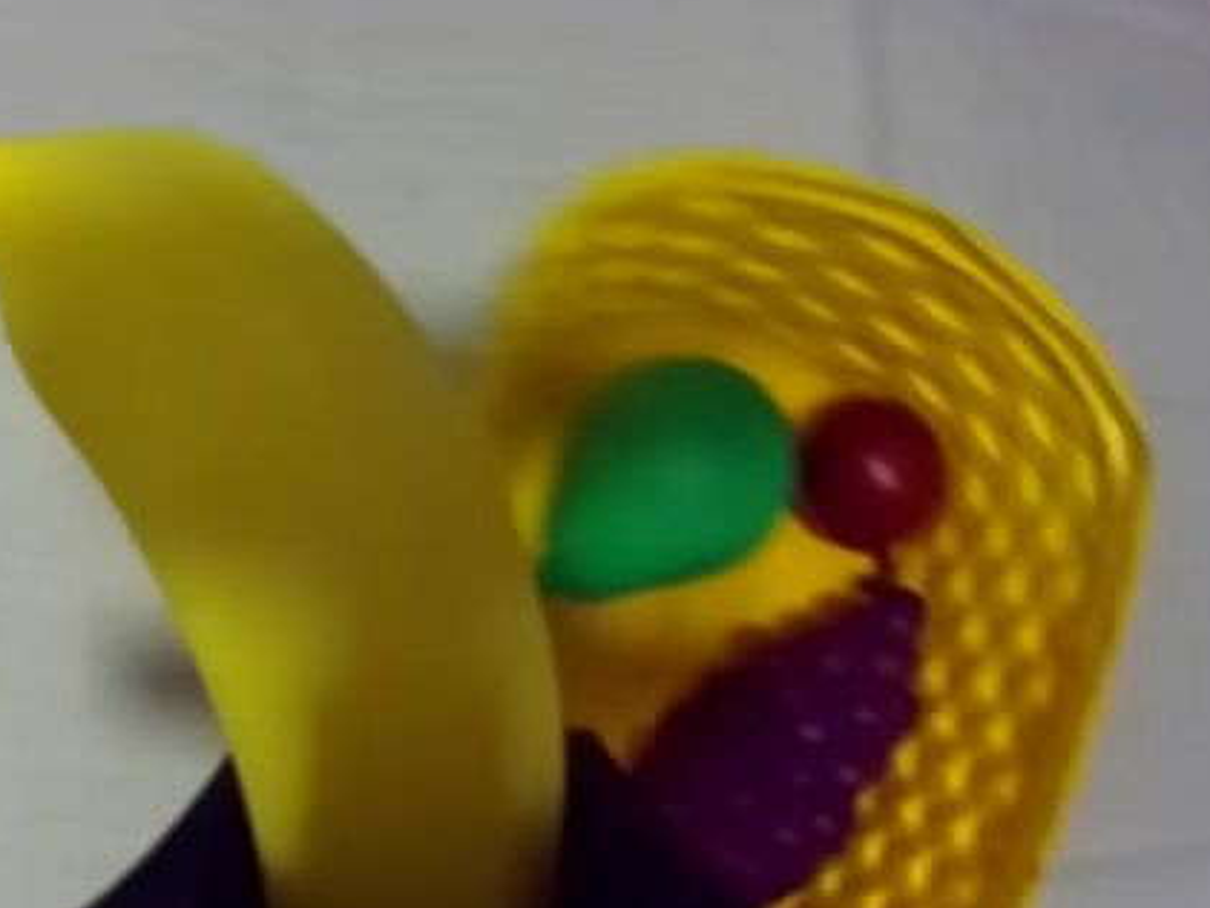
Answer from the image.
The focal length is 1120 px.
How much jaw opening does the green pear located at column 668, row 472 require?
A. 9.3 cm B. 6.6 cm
B
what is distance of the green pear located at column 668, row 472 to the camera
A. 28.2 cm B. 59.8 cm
A
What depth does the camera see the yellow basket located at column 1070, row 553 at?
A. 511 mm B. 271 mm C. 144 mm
B
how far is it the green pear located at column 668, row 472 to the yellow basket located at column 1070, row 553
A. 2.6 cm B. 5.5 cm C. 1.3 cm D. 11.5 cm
D
